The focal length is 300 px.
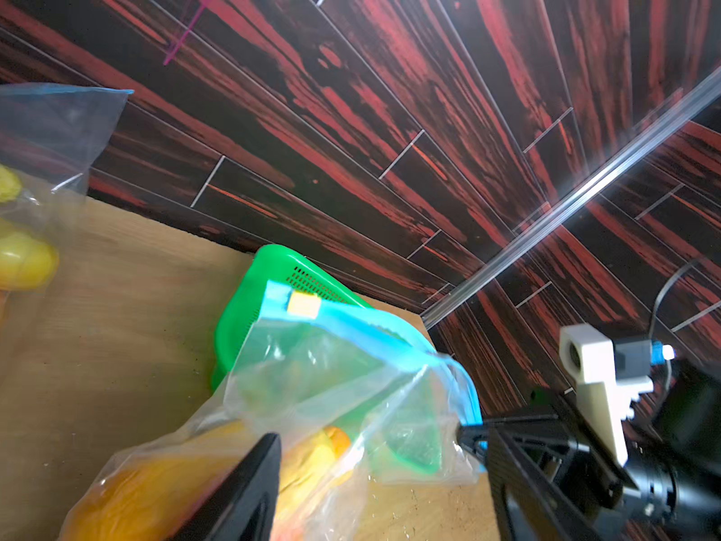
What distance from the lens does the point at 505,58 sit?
474 millimetres

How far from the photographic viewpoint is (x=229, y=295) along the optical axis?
0.504 metres

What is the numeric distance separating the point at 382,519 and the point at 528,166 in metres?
0.700

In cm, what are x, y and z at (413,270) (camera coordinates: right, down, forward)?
(14.9, 0.0, 82.6)

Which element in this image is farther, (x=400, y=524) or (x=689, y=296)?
(x=689, y=296)

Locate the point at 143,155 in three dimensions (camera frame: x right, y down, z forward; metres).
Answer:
(-0.284, -0.142, 0.420)

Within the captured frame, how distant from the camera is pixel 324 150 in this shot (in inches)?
19.37

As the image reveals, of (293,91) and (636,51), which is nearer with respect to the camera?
(293,91)

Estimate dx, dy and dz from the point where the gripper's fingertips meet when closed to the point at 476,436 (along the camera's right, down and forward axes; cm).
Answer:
(8.1, 6.4, 12.5)

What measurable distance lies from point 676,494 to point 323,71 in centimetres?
51.7

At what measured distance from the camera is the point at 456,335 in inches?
36.32

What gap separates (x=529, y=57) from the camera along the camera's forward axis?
19.07 inches

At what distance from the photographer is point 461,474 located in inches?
8.96

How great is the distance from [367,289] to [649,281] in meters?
0.649

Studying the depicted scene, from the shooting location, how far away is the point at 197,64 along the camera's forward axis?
1.190 ft

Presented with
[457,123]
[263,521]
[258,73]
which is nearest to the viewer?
[263,521]

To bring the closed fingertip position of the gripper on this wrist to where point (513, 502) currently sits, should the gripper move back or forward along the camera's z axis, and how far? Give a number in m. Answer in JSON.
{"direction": "back", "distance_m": 0.020}

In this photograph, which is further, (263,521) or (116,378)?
(116,378)

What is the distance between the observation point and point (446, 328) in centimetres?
95.4

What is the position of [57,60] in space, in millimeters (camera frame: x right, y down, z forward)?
(-308, -201, 332)

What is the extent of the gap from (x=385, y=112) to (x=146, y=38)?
11.87 inches

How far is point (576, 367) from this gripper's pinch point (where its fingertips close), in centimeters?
19.1

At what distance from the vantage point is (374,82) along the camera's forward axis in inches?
17.18

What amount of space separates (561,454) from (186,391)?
0.383 metres

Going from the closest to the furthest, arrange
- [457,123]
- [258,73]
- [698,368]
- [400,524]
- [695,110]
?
[698,368] < [258,73] < [400,524] < [457,123] < [695,110]

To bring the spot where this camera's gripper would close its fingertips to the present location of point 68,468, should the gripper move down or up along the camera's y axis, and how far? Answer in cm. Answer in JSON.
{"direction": "down", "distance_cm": 10.5}

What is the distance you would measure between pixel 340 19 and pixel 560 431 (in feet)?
1.489
